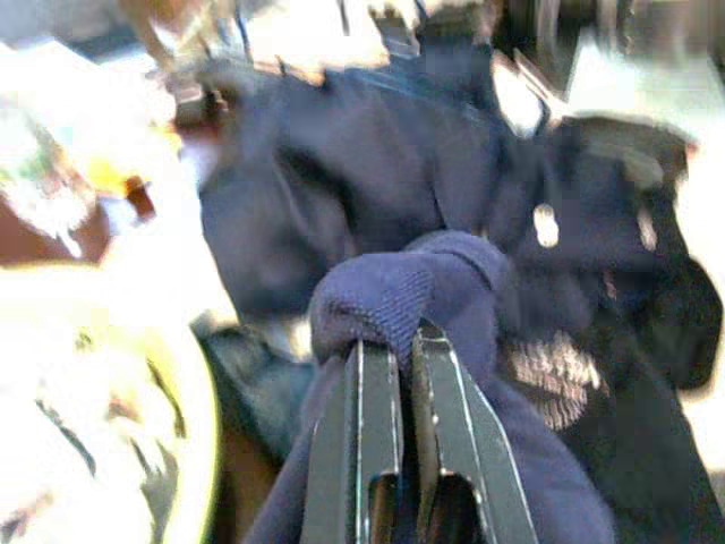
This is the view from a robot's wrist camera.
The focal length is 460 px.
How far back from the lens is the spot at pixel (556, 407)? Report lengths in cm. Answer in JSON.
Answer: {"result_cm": 22.7}
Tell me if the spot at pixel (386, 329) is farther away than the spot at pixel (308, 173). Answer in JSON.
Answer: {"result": false}
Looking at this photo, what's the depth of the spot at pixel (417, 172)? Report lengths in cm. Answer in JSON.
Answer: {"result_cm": 25.6}
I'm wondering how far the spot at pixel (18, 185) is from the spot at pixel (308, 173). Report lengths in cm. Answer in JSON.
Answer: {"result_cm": 32.0}
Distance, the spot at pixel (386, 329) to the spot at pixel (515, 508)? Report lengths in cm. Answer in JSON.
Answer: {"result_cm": 3.6}
